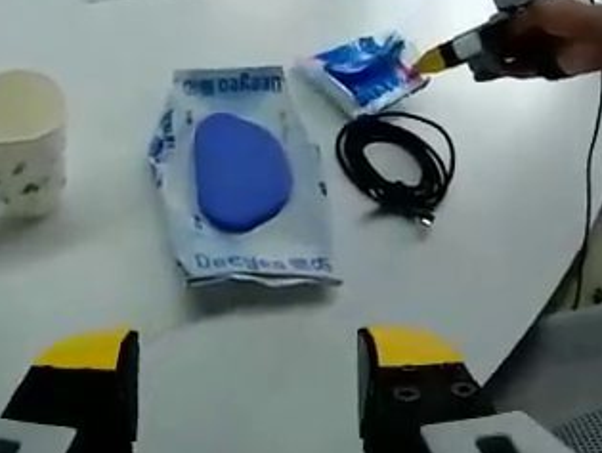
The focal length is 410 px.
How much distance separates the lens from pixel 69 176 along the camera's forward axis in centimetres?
25.7

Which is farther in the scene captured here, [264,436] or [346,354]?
[346,354]

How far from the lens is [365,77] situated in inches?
15.32

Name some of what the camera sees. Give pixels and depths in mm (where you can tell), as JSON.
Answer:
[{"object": "packet", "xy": [360, 71], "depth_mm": 386}, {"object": "coiled black cable", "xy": [394, 161]}, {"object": "flat blue-and-white pouch", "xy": [241, 255], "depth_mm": 252}, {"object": "paper cup", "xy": [20, 138]}]

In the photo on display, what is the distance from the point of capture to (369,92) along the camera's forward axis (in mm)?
383

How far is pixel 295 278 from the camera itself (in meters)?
0.248

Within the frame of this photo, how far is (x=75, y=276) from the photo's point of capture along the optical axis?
0.220 m

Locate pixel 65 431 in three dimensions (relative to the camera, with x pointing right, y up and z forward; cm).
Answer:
(-4.4, -4.4, 6.4)

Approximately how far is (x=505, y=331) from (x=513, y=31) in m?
0.263

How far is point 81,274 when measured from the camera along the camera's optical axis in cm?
22.2

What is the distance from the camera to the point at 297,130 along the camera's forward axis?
0.330 metres

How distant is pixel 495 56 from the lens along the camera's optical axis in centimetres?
33.4

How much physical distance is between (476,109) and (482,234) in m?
0.215

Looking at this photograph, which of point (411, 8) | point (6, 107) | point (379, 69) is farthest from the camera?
point (411, 8)

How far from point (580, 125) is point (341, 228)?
22.59 inches

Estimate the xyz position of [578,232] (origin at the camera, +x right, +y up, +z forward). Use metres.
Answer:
(0.325, -0.022, 0.393)

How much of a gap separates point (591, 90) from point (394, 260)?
83.7 cm

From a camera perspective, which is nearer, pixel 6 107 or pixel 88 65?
pixel 6 107
